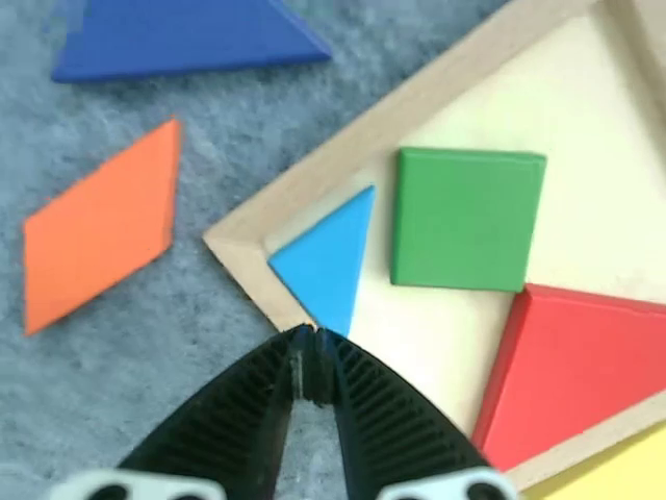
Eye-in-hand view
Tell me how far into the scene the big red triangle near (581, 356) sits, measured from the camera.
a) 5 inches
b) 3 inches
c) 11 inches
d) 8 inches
a
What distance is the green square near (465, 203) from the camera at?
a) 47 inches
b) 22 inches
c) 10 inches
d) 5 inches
d
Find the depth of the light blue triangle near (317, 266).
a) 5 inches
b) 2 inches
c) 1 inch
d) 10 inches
a
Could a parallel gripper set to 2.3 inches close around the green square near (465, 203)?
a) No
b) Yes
b
